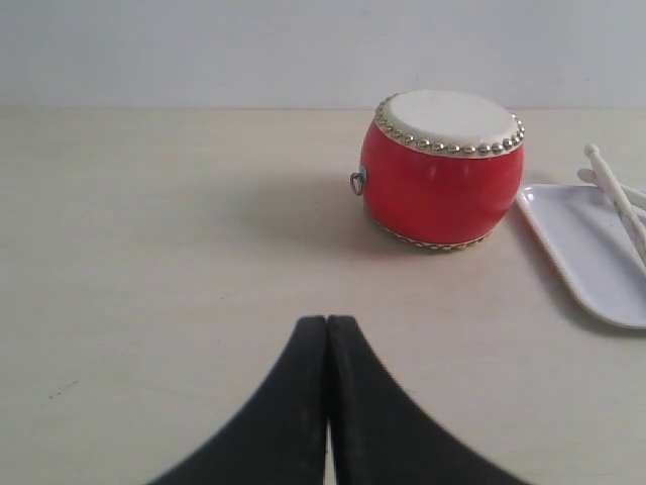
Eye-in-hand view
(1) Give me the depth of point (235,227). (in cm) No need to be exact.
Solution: 45 cm
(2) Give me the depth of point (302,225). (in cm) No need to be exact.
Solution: 46 cm
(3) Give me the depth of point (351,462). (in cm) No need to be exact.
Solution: 6 cm
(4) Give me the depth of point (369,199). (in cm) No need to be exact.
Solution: 44 cm
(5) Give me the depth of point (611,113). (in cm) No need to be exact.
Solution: 71 cm
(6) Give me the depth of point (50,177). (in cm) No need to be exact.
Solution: 50 cm
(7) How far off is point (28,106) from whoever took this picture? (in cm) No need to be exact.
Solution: 63 cm
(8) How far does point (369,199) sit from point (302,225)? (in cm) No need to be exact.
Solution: 7 cm
